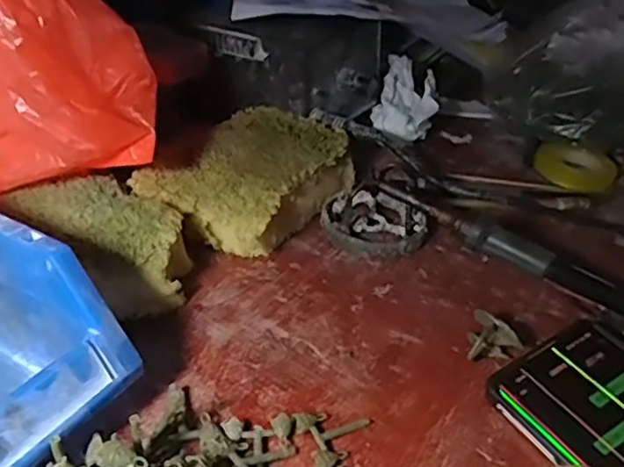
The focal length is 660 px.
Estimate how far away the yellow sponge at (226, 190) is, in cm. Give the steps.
Edges: (127, 183), (353, 169)
Real size ~ 15.4 cm
Size in pixels = sqrt((353 - 127)**2 + (183 - 169)**2) = 226 px
Distance from the camera = focal length * real size / size in pixels = 660 * 15.4 / 226 = 45.0 cm
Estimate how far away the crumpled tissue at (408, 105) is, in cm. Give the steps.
Edges: (406, 56), (383, 131)
Real size ~ 6.7 cm
Size in pixels = sqrt((406 - 383)**2 + (131 - 56)**2) = 78 px
Distance from the camera = focal length * real size / size in pixels = 660 * 6.7 / 78 = 56.7 cm
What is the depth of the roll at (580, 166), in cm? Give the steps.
Edges: (534, 154), (614, 181)
Real size ~ 6.7 cm
Size in pixels = sqrt((614 - 534)**2 + (181 - 154)**2) = 84 px
Distance from the camera = focal length * real size / size in pixels = 660 * 6.7 / 84 = 52.6 cm
